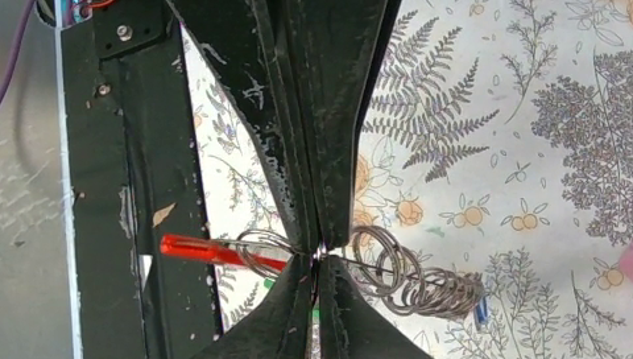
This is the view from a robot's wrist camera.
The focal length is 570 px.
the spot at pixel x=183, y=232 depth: 0.454 meters
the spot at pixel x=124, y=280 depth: 0.457 meters
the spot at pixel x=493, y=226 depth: 0.385 meters
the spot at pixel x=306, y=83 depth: 0.110 meters
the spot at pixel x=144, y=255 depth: 0.458 meters
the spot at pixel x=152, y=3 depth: 0.518 meters
